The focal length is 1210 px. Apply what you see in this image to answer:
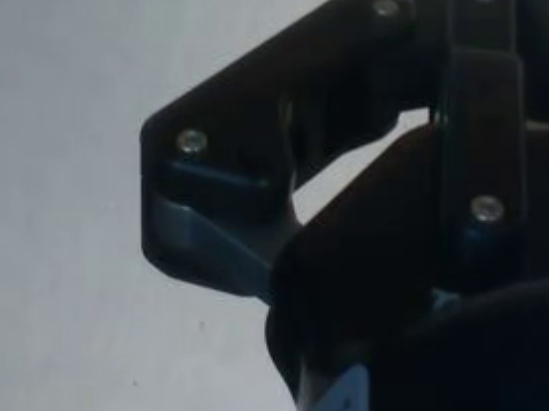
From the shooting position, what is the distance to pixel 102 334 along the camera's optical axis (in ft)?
2.075

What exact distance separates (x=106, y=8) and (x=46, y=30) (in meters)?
0.028

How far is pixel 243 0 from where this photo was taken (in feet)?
1.593

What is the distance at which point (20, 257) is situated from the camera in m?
0.596

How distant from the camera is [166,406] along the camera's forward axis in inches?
26.38

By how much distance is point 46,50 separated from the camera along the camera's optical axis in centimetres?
50.9

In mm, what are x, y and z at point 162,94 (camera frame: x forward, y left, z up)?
(522, 49, 48)

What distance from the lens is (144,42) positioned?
503 mm

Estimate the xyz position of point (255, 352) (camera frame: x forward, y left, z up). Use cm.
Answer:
(63.6, 1.0, -7.6)

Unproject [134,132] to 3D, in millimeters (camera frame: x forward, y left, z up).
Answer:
(538, 62, 33)

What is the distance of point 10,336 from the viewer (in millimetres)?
637

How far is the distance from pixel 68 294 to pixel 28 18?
168 mm

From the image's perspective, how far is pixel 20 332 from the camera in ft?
2.080

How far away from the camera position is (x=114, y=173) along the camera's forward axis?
0.555 meters
